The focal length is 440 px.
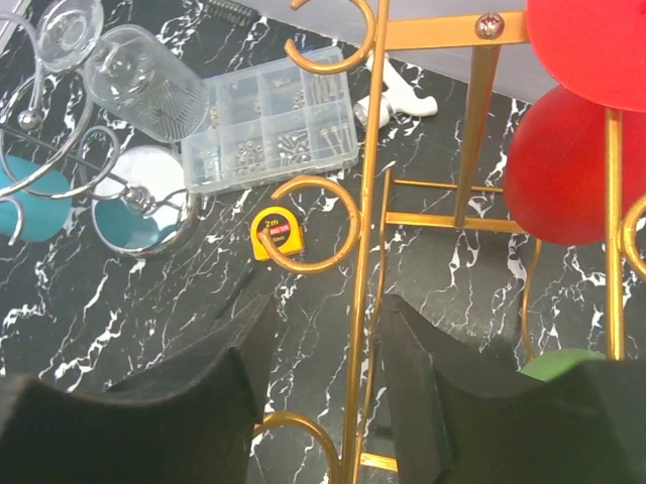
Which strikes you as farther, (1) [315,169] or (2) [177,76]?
(1) [315,169]

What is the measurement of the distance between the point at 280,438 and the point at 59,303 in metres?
0.333

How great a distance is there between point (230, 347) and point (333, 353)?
1.284ft

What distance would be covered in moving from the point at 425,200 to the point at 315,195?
125mm

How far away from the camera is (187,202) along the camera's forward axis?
0.525m

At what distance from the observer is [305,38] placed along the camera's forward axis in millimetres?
551

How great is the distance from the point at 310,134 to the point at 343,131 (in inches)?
1.49

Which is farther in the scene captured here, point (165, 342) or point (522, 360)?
point (165, 342)

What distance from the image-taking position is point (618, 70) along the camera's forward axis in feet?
0.429

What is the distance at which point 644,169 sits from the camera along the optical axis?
17.0 centimetres

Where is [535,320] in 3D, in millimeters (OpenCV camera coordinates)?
(213, 79, 432)

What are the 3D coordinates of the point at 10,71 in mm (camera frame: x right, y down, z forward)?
(-462, -253, 653)

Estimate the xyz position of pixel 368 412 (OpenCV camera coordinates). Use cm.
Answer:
(4.8, 17.7, 45.0)

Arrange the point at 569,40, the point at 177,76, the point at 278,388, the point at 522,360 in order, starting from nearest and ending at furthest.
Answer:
the point at 569,40
the point at 177,76
the point at 522,360
the point at 278,388

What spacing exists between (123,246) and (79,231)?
0.084 metres

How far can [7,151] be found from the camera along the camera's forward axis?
62.6 centimetres

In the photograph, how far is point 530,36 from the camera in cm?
13.8

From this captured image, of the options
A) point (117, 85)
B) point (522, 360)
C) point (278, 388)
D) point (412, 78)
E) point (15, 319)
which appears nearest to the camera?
point (117, 85)

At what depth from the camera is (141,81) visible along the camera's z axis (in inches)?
12.70

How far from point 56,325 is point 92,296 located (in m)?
0.061

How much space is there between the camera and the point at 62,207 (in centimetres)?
47.6

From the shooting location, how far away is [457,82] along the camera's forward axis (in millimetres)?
497

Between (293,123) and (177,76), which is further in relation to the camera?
(293,123)
